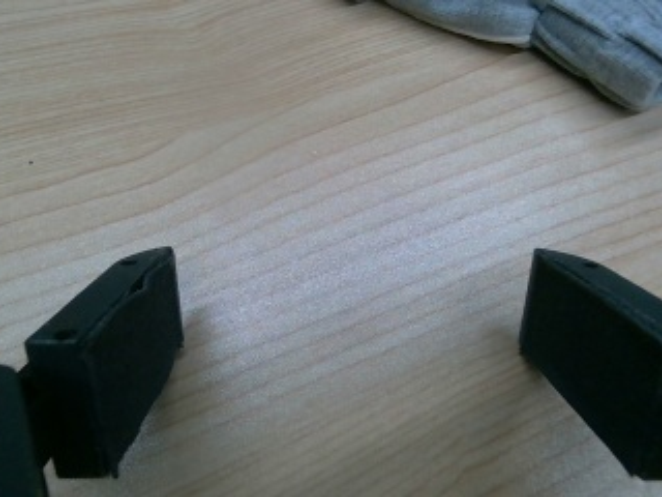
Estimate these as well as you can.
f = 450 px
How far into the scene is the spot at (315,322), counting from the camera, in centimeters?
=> 10.6 cm or so.
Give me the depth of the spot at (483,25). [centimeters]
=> 15.1 cm or so.
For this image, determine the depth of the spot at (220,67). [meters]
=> About 0.145 m.
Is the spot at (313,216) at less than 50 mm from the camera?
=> no
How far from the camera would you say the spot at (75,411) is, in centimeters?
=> It's about 6.0 cm away.
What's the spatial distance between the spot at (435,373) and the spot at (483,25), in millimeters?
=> That's roughly 116 mm.
